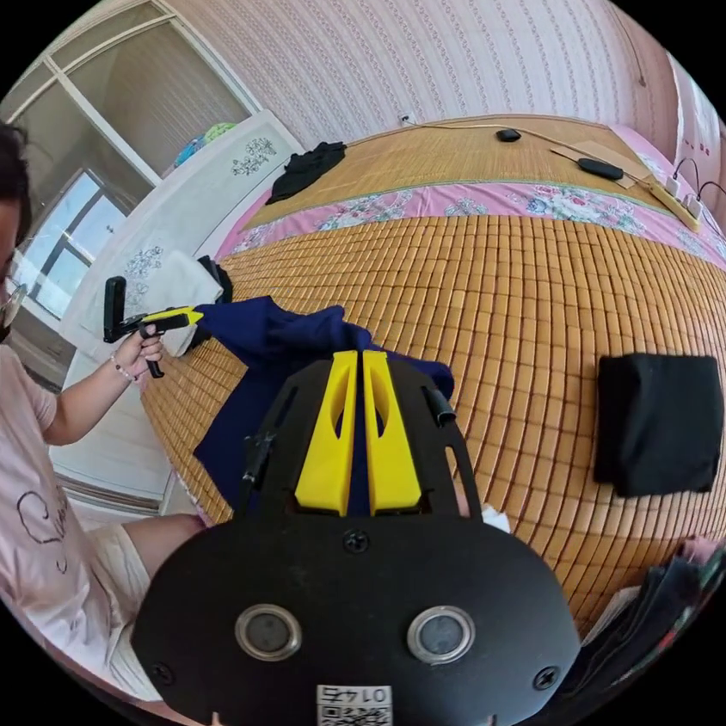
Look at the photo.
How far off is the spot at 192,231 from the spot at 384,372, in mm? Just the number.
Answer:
1446
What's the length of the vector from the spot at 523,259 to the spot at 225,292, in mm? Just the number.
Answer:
844
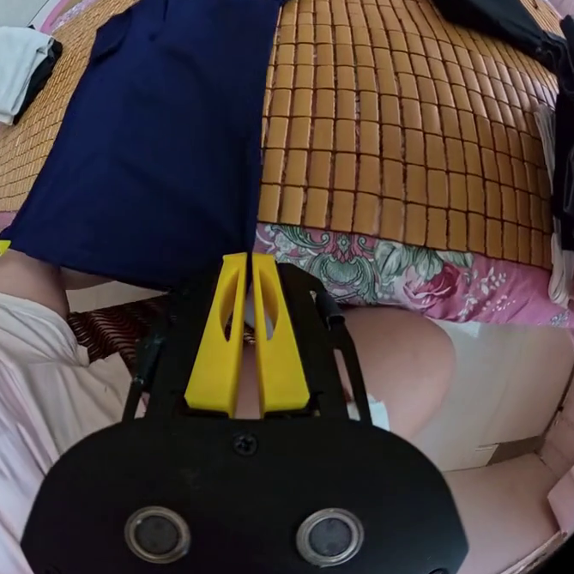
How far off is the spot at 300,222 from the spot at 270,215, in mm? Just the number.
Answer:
30
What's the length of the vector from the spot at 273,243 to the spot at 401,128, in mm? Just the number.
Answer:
179
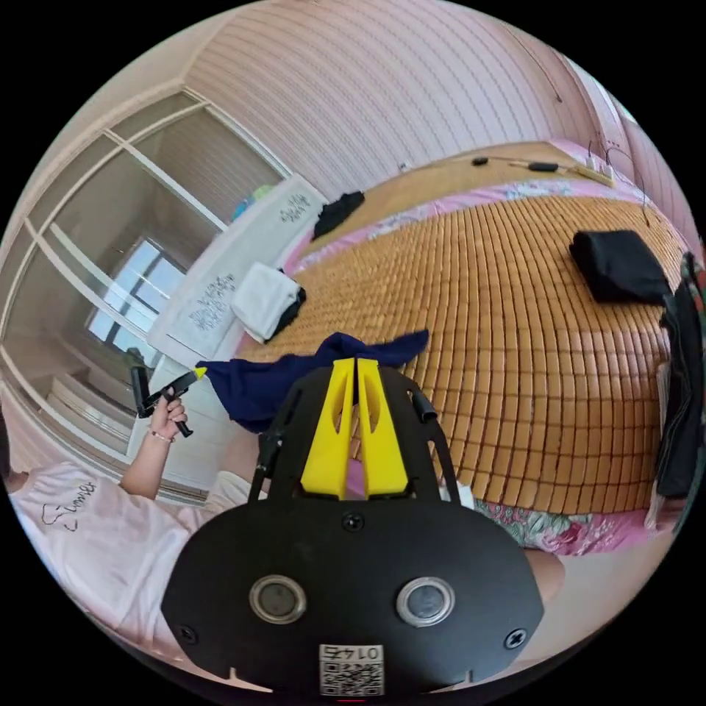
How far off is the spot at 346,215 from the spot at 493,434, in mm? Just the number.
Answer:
1514
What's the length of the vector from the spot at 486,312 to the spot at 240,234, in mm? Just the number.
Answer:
1566
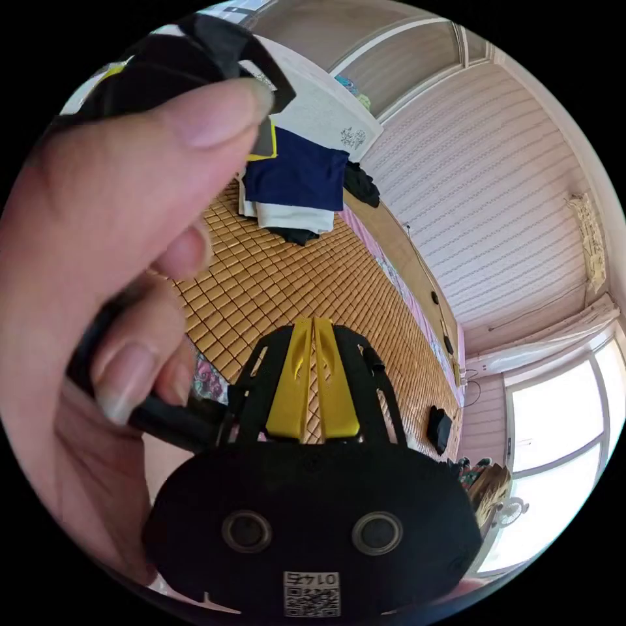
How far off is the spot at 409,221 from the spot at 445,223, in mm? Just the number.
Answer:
364
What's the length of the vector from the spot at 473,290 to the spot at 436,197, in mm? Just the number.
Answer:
1042
